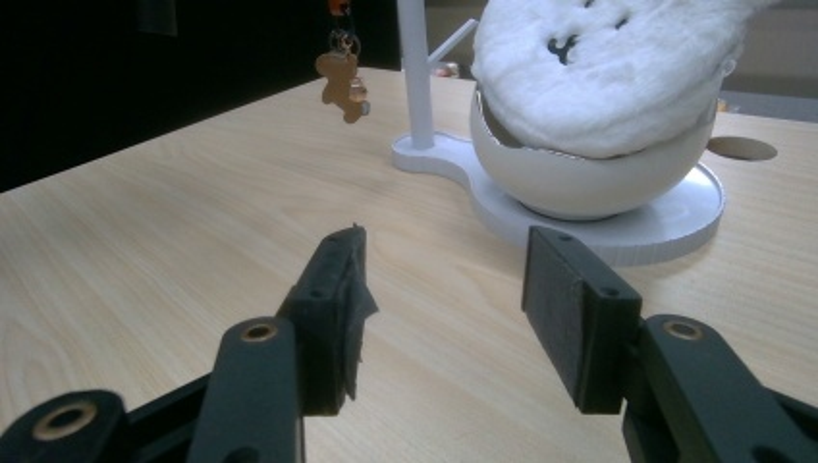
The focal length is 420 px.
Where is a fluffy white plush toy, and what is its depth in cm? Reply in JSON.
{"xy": [600, 72], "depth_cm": 20.2}
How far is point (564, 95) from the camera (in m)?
0.21
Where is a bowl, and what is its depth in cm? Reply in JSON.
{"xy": [572, 188], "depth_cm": 22.0}
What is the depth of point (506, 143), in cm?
23.2
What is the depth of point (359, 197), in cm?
33.8
